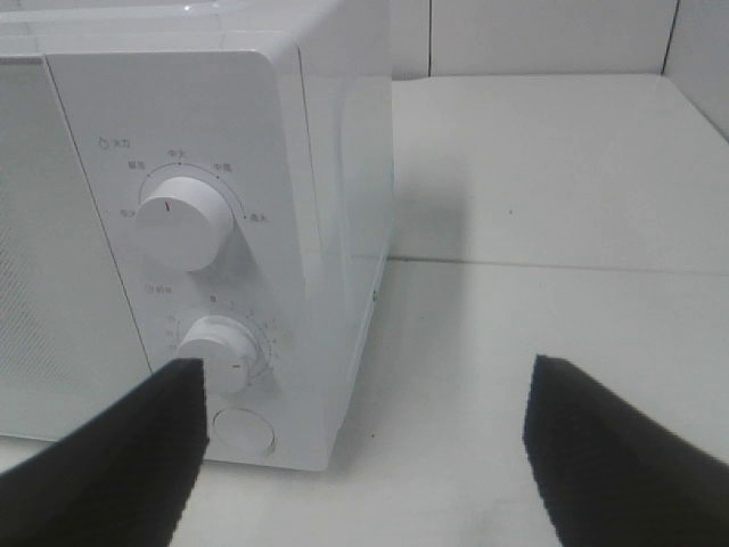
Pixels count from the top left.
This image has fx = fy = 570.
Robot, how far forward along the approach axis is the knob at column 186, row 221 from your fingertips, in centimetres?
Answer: Roughly 12.3 cm ahead of the tips.
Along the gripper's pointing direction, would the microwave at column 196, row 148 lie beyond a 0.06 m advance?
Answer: yep
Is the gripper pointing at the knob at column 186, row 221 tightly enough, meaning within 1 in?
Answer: nope
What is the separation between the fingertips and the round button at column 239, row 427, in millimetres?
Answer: I estimate 223 mm.
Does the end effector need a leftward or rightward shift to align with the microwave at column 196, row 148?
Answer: Pretty sure it's left.
